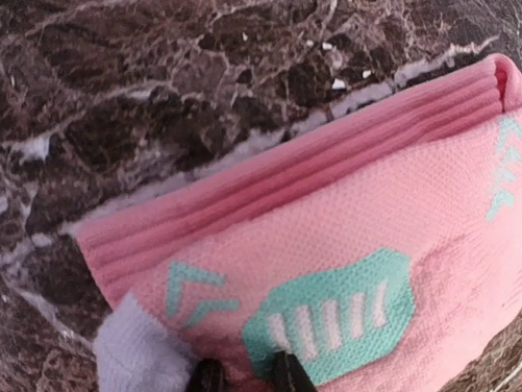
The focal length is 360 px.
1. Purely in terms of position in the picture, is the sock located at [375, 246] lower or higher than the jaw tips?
higher
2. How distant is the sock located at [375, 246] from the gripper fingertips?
4.8 centimeters
